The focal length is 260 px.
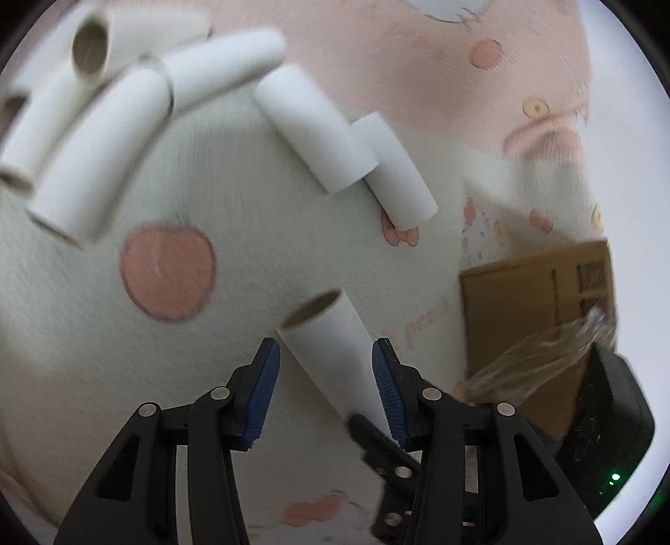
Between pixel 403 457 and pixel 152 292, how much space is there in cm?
15.1

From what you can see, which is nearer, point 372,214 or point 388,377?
point 388,377

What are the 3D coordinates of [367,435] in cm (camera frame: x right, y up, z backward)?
(2.2, -8.3, -11.7)

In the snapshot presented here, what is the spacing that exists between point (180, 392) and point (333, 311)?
9.5 cm

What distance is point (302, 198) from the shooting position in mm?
172

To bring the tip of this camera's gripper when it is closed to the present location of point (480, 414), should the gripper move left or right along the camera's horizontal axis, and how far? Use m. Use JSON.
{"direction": "right", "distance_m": 0.050}

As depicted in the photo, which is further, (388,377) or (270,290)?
(270,290)

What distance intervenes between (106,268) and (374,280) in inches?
7.30

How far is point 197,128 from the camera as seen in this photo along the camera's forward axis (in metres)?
0.13

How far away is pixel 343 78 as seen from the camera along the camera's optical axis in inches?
8.23

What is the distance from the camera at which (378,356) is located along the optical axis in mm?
108

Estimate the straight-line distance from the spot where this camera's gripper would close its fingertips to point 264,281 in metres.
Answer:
0.05

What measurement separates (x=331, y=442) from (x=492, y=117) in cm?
55.8

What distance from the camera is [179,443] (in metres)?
0.06

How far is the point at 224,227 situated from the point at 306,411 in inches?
4.97

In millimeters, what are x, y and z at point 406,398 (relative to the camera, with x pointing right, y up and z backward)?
(26, -39, -74)

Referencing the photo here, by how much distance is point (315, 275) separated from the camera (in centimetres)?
17.1

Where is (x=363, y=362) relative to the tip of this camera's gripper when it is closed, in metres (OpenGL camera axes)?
(0.020, -0.011, -0.002)

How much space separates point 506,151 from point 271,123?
0.53 metres

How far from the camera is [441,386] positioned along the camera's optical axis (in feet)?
0.79

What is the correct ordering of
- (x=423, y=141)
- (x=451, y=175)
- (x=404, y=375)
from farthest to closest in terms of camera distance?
(x=451, y=175) → (x=423, y=141) → (x=404, y=375)

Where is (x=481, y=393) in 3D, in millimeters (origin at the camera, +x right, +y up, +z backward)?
(190, -140, -250)

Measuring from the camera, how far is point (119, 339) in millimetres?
97

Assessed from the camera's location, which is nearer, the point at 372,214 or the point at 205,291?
the point at 205,291

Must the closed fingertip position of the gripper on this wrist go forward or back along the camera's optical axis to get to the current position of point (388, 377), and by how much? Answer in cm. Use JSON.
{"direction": "back", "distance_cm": 4.1}

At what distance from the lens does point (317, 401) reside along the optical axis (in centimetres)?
15.8

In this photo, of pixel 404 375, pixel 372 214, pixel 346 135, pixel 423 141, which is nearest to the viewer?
pixel 404 375
